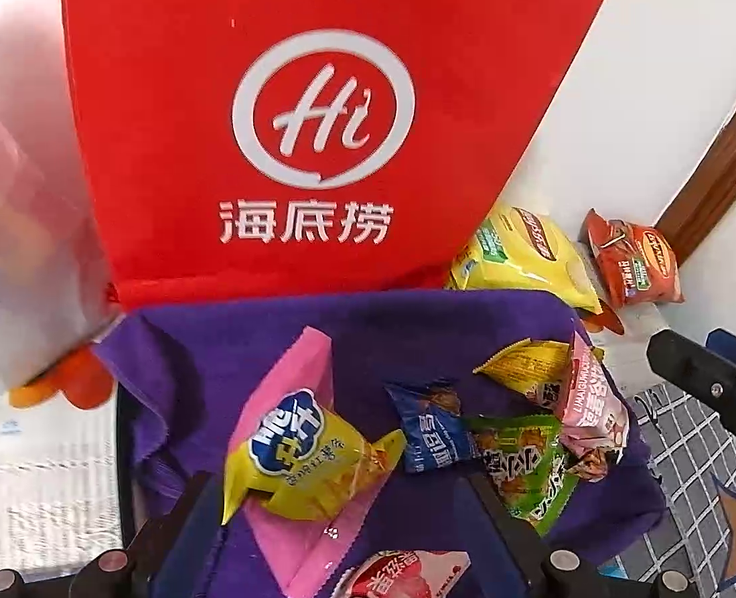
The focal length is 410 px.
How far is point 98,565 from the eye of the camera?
55 millimetres

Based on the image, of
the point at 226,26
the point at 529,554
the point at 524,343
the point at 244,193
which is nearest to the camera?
the point at 529,554

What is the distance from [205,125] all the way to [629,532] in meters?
0.332

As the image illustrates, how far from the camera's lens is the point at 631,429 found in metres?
0.243

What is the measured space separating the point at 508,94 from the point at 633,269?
1.150ft

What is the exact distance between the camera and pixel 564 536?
212 mm

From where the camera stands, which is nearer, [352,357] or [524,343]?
[352,357]

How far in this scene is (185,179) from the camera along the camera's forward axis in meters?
0.179

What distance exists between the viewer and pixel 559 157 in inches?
15.02

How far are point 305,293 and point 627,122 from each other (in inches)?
15.55

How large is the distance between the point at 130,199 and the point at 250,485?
14.7cm

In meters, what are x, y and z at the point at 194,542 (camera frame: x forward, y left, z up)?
(0.076, 0.040, -0.055)

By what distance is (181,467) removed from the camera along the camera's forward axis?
190mm

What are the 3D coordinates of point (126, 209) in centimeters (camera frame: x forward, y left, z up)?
(17.8, 11.9, 5.0)

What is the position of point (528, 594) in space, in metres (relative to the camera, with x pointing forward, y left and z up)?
(0.059, -0.032, -0.054)

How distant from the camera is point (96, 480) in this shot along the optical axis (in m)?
0.176

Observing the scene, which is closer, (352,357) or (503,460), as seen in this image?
(503,460)

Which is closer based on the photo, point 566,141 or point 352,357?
point 352,357

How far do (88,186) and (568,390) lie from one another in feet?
0.886

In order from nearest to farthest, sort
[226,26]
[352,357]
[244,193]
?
[226,26] → [244,193] → [352,357]

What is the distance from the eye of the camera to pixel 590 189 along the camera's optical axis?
0.434m

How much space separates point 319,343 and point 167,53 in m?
0.152

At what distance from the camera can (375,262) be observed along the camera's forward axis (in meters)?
0.258
